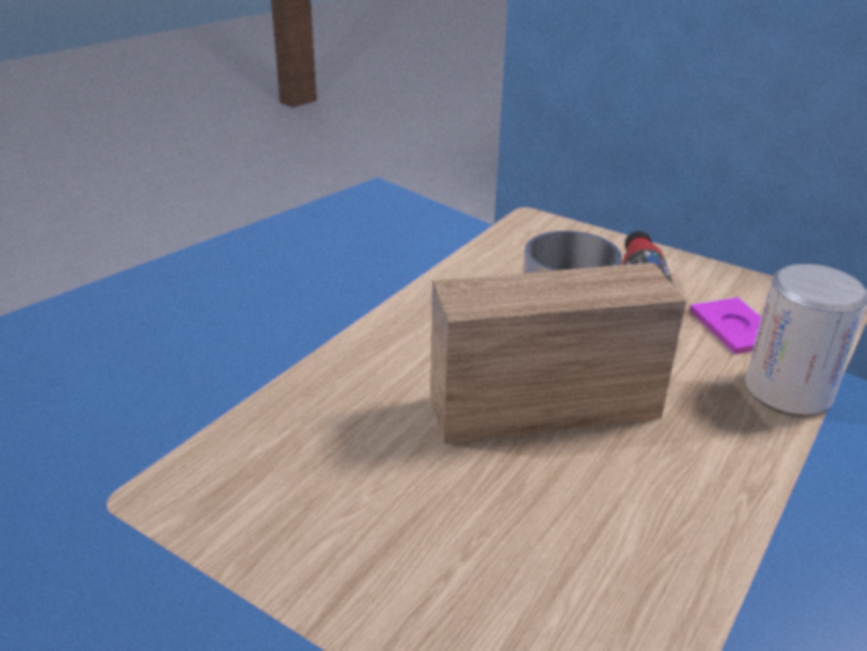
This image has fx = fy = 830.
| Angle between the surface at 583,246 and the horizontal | 90 deg |
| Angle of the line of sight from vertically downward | 57 deg |
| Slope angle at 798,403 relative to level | 90 deg |
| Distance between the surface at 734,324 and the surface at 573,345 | 10 inches |
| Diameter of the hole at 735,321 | 1 inch |
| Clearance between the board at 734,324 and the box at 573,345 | 4 inches |
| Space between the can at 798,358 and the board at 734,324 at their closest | 1 inch |
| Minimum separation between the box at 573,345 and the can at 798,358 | 4 inches |
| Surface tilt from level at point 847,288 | 0 deg |
